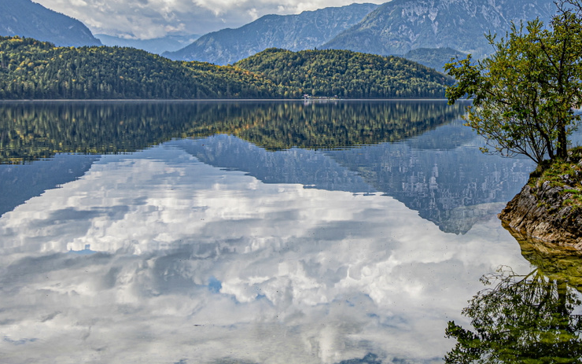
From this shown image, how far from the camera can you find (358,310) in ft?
68.5

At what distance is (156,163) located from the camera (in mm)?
66129

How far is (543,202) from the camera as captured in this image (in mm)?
32406

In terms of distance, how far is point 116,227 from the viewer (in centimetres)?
3503

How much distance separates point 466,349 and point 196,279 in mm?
11373

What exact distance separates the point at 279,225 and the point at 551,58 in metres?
19.4

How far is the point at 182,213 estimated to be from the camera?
127ft

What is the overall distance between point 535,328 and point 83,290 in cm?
1541

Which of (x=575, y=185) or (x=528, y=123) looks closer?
(x=575, y=185)

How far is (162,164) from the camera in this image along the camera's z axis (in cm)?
6470

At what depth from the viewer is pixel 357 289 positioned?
23258 mm

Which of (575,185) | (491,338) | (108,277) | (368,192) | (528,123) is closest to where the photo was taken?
(491,338)

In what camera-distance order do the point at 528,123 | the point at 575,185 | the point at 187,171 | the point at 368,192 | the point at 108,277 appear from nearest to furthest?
the point at 108,277
the point at 575,185
the point at 528,123
the point at 368,192
the point at 187,171

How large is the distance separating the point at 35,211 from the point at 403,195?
926 inches

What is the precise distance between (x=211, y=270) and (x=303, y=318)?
23.1 ft

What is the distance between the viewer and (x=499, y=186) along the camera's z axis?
49072mm

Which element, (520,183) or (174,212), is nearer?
(174,212)

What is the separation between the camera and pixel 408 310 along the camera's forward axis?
68.2ft

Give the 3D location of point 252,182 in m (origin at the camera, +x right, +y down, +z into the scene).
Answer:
(-2.89, -0.07, 52.81)

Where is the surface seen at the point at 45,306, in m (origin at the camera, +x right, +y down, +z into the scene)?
(-7.82, 3.89, 22.44)

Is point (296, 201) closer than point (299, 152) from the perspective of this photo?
Yes

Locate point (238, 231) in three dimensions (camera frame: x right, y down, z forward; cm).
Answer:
(-254, 242, 3389)

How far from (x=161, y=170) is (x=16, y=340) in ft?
134
